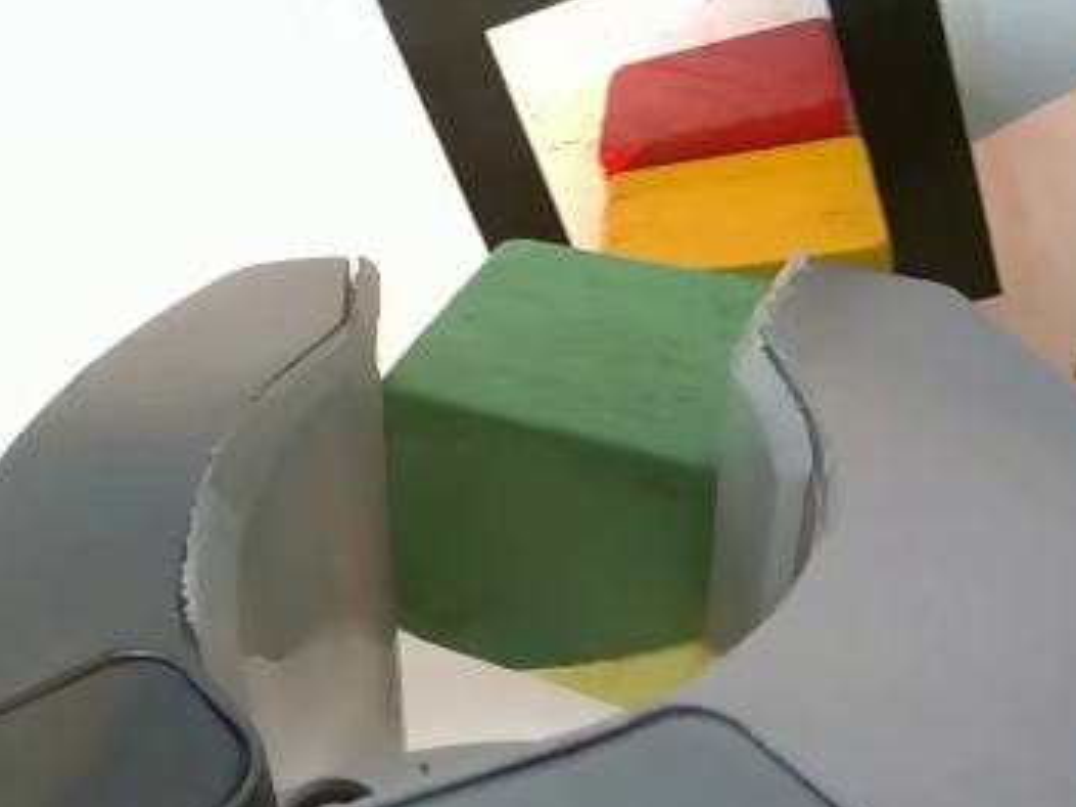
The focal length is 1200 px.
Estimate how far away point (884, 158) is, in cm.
23.4
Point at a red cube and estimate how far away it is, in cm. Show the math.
Location: (767, 90)
Edges: (606, 121), (840, 74)
Size in the image = sqrt((840 - 606)^2 + (121 - 74)^2) = 239 px
Physical size: about 3.9 cm
Depth = focal length * physical size / size in the image = 1200 * 3.9 / 239 = 19.6 cm
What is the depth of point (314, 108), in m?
0.254
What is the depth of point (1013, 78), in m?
0.220
